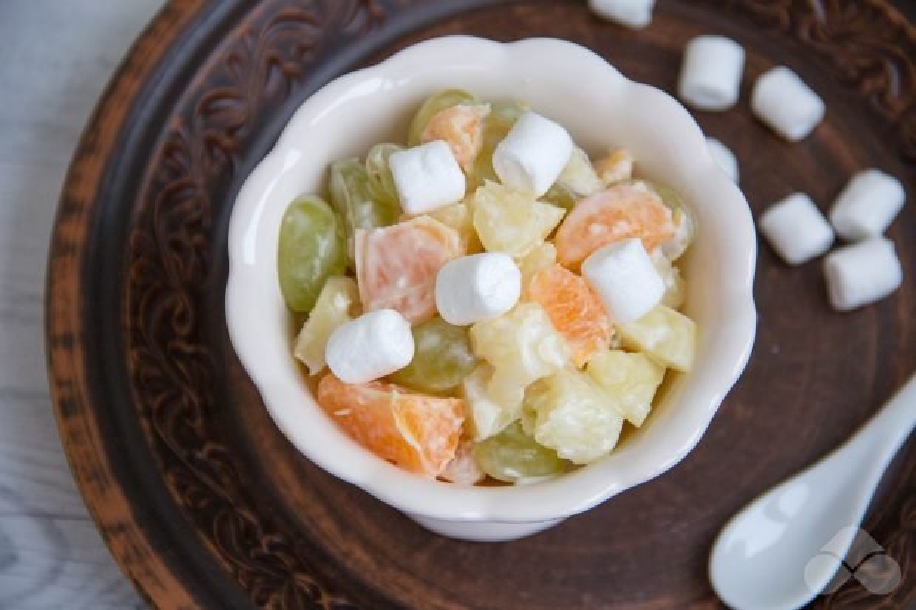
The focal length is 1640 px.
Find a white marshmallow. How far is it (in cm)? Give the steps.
Pixel: (370, 346)
Endpoints: (328, 365), (409, 330)
Size in pixels = √((409 − 328)² + (365 − 330)²) = 88 px
True size ≈ 1.8 cm
Depth = focal length × true size / size in pixels = 1640 × 1.8 / 88 = 33.5 cm
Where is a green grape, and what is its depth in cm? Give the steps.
Pixel: (309, 251)
Endpoints: (299, 310), (316, 197)
Size in pixels = √((316 − 299)² + (310 − 197)²) = 114 px
True size ≈ 2.6 cm
Depth = focal length × true size / size in pixels = 1640 × 2.6 / 114 = 37.4 cm
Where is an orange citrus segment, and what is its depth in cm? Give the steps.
Pixel: (396, 423)
Endpoints: (318, 392), (457, 446)
Size in pixels = √((457 − 318)² + (446 − 392)²) = 149 px
True size ≈ 3.1 cm
Depth = focal length × true size / size in pixels = 1640 × 3.1 / 149 = 34.1 cm
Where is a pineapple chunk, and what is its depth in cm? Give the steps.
Pixel: (519, 350)
Endpoints: (492, 398), (542, 309)
Size in pixels = √((542 − 492)² + (398 − 309)²) = 102 px
True size ≈ 2.1 cm
Depth = focal length × true size / size in pixels = 1640 × 2.1 / 102 = 33.8 cm
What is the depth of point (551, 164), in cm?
35.4
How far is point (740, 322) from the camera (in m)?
0.355
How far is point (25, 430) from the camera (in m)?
0.426
